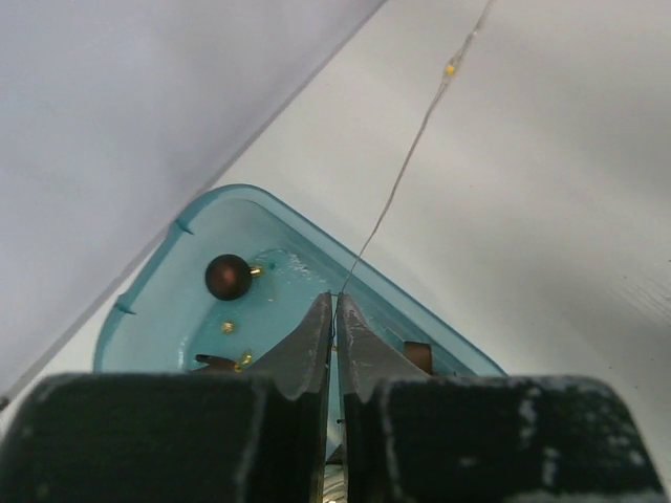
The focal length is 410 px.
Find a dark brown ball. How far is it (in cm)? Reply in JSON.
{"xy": [226, 272], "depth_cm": 40.6}
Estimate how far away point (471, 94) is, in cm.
39.8
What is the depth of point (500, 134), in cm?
37.6
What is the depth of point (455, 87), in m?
0.407
